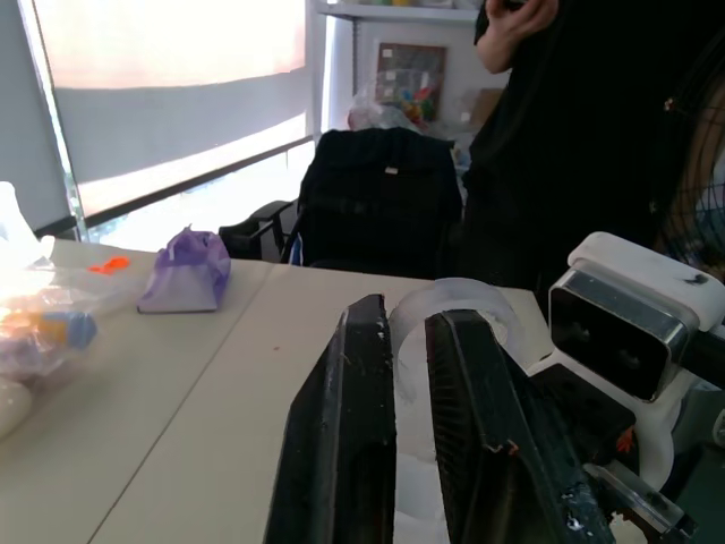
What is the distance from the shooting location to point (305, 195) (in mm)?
1313

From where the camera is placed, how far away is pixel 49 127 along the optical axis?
2.786 ft

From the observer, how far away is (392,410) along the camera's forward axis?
0.064 m

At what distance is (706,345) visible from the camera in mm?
129

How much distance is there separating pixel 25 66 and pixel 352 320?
3.281ft

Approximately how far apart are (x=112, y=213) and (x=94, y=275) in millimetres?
565

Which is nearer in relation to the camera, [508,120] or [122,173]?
[508,120]

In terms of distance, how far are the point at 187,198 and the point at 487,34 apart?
883 millimetres

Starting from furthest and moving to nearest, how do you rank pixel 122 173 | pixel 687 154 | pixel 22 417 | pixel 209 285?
pixel 122 173, pixel 687 154, pixel 209 285, pixel 22 417

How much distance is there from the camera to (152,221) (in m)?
1.144

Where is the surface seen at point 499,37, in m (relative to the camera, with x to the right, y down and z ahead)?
(0.240, -0.401, 0.759)

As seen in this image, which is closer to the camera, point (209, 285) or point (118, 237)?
point (209, 285)

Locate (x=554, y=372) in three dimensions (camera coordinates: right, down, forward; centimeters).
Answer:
(7.4, 3.8, 16.9)

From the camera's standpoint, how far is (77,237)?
924mm

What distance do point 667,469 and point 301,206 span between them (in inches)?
47.97

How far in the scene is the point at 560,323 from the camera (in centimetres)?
15.9

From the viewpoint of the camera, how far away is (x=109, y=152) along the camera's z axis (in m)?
0.994

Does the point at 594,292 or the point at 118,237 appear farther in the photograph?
the point at 118,237

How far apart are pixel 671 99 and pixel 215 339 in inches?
29.61

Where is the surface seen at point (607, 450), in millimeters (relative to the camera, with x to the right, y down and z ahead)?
(84, 60, 149)

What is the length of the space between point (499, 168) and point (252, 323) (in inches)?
22.18

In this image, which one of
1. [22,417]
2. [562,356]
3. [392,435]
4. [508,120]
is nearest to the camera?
[392,435]

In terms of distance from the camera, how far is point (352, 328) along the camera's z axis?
0.261 feet
